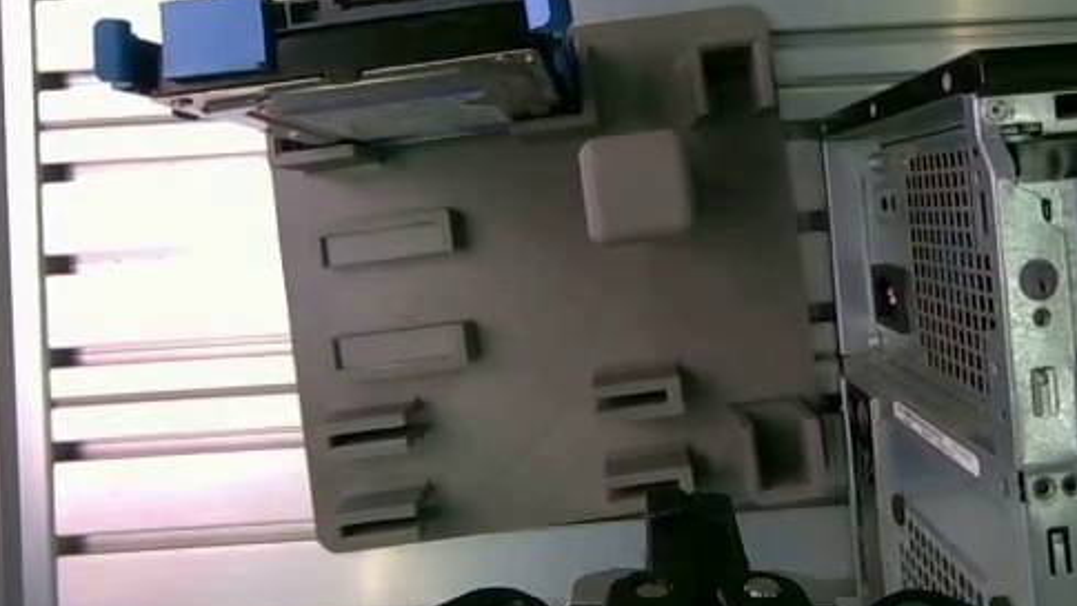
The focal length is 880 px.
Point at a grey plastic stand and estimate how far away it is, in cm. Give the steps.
Pixel: (551, 325)
Edges: (292, 314), (796, 250)
Apparent size = √((796 − 292)² + (314 − 250)²) = 508 px
True size ≈ 21.4 cm
Depth = focal length × true size / apparent size = 880 × 21.4 / 508 = 37.1 cm
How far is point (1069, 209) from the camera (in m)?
0.212
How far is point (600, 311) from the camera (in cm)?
37.1
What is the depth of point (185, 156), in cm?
37.6
